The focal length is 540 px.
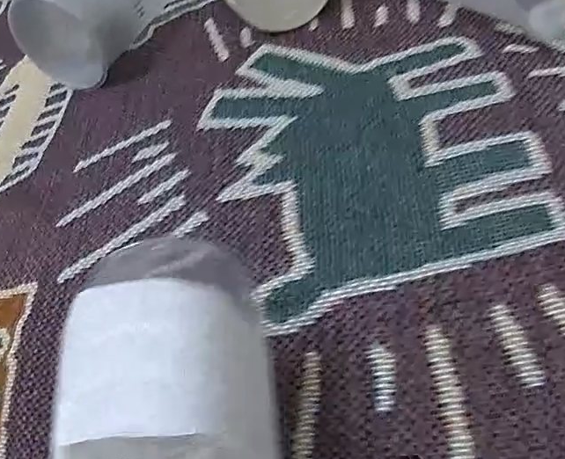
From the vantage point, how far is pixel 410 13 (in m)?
0.293

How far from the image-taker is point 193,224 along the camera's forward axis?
0.250m

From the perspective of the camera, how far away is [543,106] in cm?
22.5

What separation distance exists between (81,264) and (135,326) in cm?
13.0

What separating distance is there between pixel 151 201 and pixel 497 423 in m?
0.191

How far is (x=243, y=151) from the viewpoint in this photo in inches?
10.49

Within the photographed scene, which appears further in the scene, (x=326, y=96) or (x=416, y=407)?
(x=326, y=96)

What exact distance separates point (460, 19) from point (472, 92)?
0.063 metres

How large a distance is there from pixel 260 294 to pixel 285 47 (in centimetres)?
16.5

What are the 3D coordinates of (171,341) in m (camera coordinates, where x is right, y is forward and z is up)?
(-0.030, 0.141, -0.030)

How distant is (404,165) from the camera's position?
9.03 inches

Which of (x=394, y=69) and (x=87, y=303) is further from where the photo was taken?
(x=394, y=69)

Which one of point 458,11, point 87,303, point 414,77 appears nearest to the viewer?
point 87,303

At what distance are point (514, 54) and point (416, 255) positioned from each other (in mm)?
131

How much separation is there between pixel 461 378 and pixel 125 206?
0.612 ft

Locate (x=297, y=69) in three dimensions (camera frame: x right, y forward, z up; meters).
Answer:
(0.010, 0.293, 0.089)

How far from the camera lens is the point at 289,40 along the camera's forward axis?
1.026 ft

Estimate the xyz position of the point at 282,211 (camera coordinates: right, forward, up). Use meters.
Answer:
(0.000, 0.237, 0.008)

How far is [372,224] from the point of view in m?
0.217

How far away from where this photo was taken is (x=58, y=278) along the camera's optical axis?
0.259 metres

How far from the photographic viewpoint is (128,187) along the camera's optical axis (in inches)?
11.09

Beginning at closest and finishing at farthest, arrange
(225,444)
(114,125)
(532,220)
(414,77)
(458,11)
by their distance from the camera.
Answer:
1. (225,444)
2. (532,220)
3. (414,77)
4. (458,11)
5. (114,125)

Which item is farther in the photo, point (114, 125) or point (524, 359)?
point (114, 125)
